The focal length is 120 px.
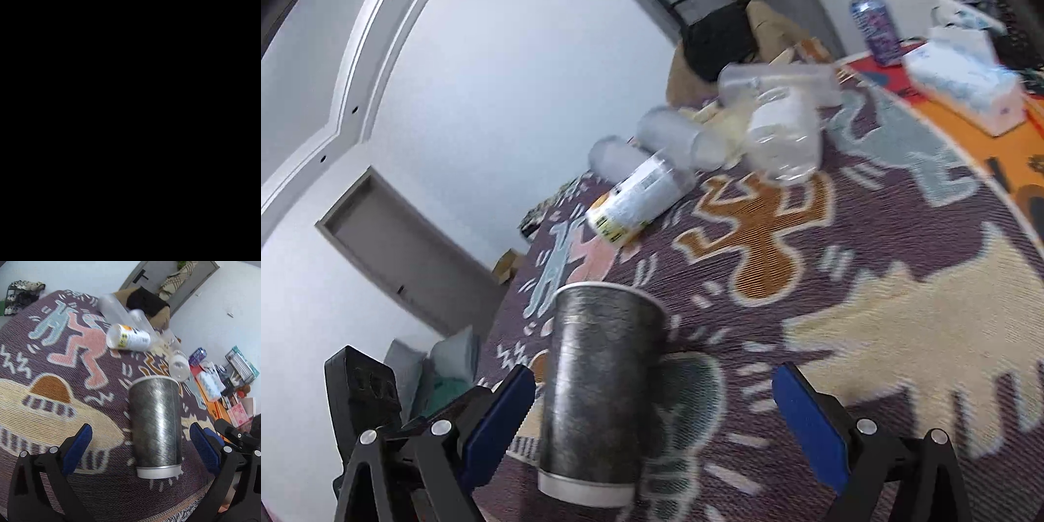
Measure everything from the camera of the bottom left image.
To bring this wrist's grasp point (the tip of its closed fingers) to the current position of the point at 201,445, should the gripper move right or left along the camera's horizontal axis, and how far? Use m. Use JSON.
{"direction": "right", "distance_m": 0.047}

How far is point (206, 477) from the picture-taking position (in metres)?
0.209

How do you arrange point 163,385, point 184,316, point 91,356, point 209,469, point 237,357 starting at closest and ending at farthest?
point 209,469 → point 163,385 → point 91,356 → point 237,357 → point 184,316

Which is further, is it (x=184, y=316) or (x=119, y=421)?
(x=184, y=316)

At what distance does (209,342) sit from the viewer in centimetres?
99.4

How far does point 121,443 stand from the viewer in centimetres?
17.3

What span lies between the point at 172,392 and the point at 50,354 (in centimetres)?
22.1

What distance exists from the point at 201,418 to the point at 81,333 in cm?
42.6

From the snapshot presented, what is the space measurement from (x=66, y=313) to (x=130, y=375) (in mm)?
283

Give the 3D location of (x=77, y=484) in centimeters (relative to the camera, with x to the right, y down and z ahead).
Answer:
(-6.7, 11.2, 10.8)

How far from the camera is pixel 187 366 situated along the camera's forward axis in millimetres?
346

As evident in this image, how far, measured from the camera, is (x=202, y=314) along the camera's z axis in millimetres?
1094

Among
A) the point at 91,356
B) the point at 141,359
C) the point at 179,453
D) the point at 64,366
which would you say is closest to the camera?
the point at 179,453

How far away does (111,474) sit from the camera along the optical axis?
138mm

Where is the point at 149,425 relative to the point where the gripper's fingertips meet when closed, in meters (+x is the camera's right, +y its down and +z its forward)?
(0.013, 0.010, 0.019)

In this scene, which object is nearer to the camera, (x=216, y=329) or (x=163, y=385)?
(x=163, y=385)

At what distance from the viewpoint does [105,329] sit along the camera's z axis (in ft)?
1.107

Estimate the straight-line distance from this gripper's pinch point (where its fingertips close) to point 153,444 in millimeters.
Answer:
37

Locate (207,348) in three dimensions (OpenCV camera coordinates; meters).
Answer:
(0.770, -0.439, 1.022)

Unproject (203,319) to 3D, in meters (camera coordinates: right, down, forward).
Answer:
(0.833, -0.844, 1.083)

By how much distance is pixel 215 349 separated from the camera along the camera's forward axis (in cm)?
93.6

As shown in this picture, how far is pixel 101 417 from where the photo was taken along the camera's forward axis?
18.1 centimetres

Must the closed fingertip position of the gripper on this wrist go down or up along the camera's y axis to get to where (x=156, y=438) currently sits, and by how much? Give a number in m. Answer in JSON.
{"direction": "down", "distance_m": 0.025}

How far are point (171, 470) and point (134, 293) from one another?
3.648ft

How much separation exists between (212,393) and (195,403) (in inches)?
6.15

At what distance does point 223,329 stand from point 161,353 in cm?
99.4

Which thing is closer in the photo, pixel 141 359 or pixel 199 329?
pixel 141 359
